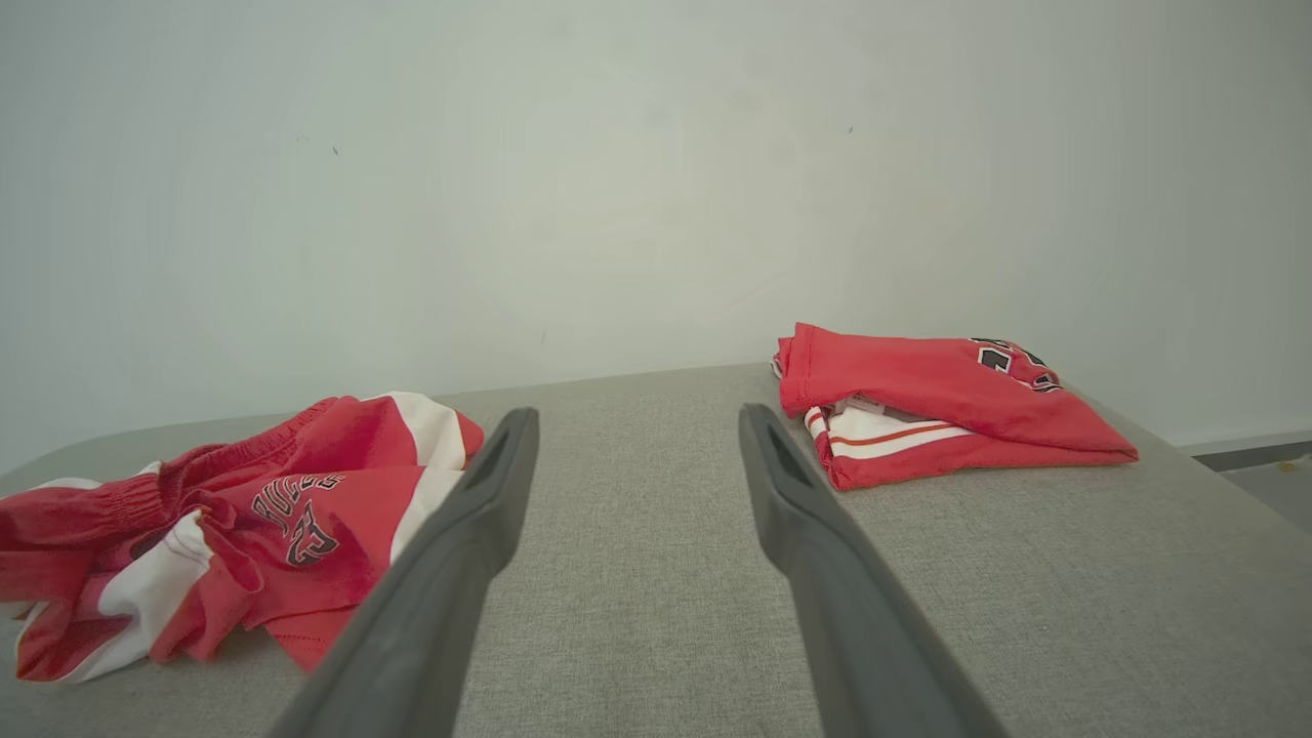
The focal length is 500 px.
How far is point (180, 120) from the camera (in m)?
0.531
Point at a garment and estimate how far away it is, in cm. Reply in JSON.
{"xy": [917, 406], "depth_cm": 32.0}
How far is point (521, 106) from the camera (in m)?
0.529
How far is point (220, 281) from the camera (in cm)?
60.4
